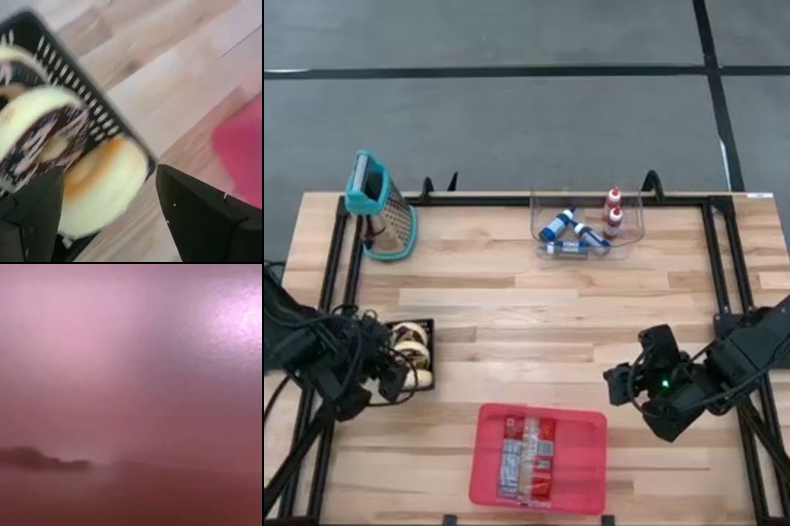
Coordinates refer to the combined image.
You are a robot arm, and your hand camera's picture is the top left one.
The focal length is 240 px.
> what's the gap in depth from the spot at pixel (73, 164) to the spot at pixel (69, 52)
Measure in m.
0.059 metres
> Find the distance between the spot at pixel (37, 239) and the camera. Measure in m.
0.064 metres
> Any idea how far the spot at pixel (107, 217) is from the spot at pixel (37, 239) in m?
0.083 metres
